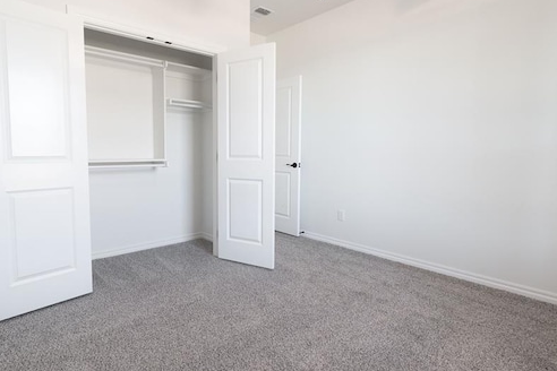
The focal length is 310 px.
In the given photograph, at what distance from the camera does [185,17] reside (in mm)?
2810

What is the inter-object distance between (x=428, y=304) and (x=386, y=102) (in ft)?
6.52

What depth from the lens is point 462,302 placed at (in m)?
2.52

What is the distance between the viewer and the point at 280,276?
9.38 ft

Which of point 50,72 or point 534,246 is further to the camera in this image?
point 534,246

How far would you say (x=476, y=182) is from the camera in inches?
112

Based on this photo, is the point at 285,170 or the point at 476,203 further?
the point at 285,170

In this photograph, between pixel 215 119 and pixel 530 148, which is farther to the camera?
pixel 215 119

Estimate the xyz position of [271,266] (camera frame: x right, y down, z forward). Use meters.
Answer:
(-0.09, 0.78, 3.00)

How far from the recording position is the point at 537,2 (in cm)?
248

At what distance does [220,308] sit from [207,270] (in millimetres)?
717

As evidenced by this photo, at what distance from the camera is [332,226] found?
12.9 ft

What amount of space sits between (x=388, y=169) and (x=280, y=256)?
1499mm

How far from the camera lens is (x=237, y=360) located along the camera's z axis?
5.54 ft

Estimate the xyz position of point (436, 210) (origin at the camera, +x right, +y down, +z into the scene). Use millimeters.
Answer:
(1490, 237, 3105)

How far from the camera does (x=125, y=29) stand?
240 cm

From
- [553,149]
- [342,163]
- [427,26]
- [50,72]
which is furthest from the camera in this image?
[342,163]

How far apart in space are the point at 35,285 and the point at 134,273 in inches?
32.8

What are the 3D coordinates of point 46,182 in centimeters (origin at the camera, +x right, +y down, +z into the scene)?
(-163, -2, 200)

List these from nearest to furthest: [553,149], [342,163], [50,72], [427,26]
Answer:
[50,72] < [553,149] < [427,26] < [342,163]

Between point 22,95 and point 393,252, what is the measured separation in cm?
355

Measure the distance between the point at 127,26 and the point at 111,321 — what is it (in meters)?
2.30

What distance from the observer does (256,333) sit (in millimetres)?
1950
